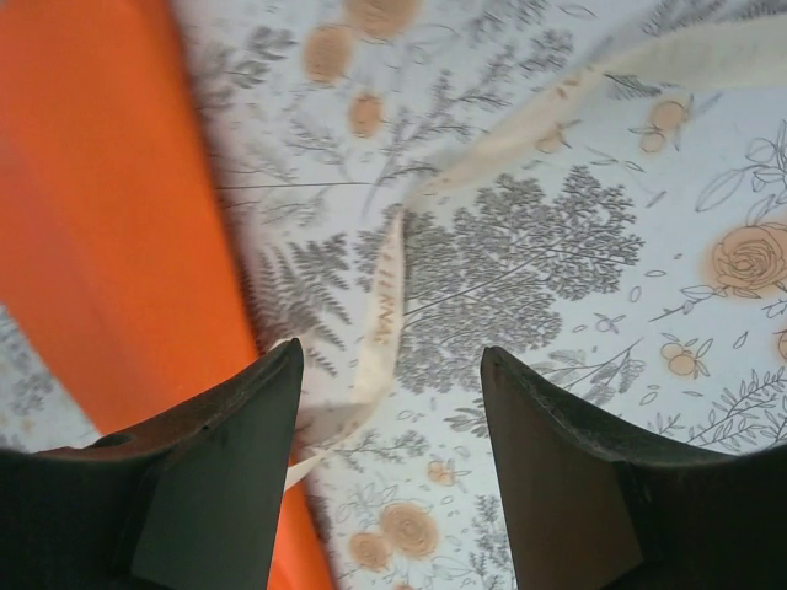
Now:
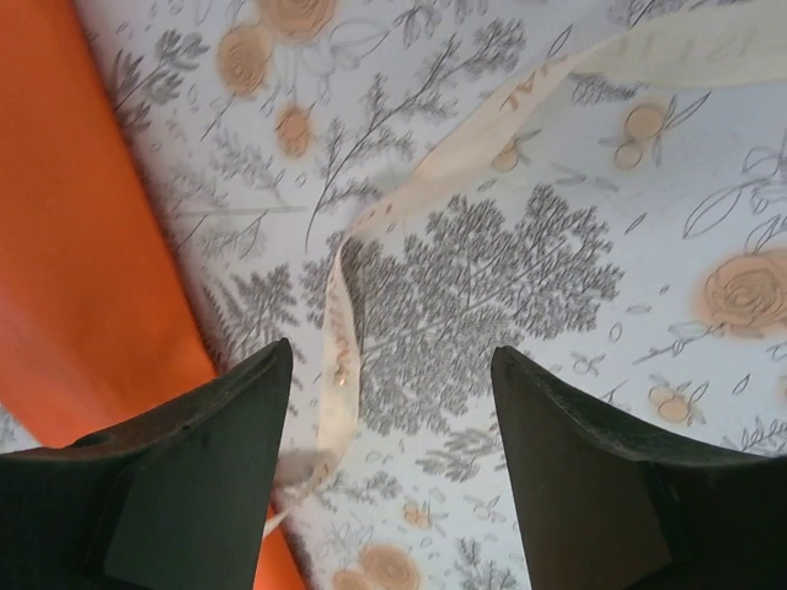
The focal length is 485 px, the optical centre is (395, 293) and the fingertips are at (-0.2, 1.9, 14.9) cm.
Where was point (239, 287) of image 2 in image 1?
[295, 253]
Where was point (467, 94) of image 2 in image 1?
[521, 88]
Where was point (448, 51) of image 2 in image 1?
[507, 52]
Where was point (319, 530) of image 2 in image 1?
[342, 492]
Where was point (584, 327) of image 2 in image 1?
[608, 290]
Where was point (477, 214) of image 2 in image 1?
[521, 190]
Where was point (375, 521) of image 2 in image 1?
[399, 480]
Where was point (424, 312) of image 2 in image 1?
[467, 277]
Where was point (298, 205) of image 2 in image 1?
[360, 180]
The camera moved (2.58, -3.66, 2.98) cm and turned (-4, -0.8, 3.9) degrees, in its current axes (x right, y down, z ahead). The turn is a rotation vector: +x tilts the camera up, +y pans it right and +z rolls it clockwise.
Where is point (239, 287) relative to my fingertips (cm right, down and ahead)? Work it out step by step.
In image 1: (295, 253)
Lens distortion: small
Corrected for the turn = (295, 253) rotated by (4, 0.8, -3.9) degrees = (298, 226)
Disparity in y = 226 - 287 = -61 px
Pixels from centre = 226 - 293 = -67 px
Depth = (focal length · move down - pixels from centre · move ahead) / disparity = (485 · (-3.66) - (-67) · 2.98) / (-61) = (-1775.1 - (-199.66)) / (-61) = -1575.44 / (-61) = 25.8 cm
Right of the camera = (x - centre x) · depth / focal length = (239 - 395) · 25.8 / 485 = -8.3 cm
Down from the camera = (y - centre y) · depth / focal length = (287 - 293) · 25.8 / 485 = -0.3 cm
From the fingertips = (right, down, depth) - fingertips = (-8.3, -0.3, 25.8) - (-0.2, 1.9, 14.9) = (-8.1, -2.2, 10.9) cm
Would the fingertips close on that exact spot? no
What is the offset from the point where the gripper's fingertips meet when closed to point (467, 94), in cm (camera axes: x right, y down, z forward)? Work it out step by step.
In image 1: (521, 88)
Lens distortion: small
Corrected for the turn = (521, 88) rotated by (4, 0.8, -3.9) degrees = (517, 37)
Disparity in y = 37 - 94 = -57 px
Pixels from centre = 37 - 293 = -256 px
Depth = (focal length · move down - pixels from centre · move ahead) / disparity = (485 · (-3.66) - (-256) · 2.98) / (-57) = (-1775.1 - (-762.88)) / (-57) = -1012.22 / (-57) = 17.8 cm
Right of the camera = (x - centre x) · depth / focal length = (467 - 395) · 17.8 / 485 = 2.6 cm
Down from the camera = (y - centre y) · depth / focal length = (94 - 293) · 17.8 / 485 = -7.3 cm
From the fingertips = (right, down, depth) - fingertips = (2.6, -7.3, 17.8) - (-0.2, 1.9, 14.9) = (2.8, -9.2, 2.9) cm
Would the fingertips close on that exact spot? no
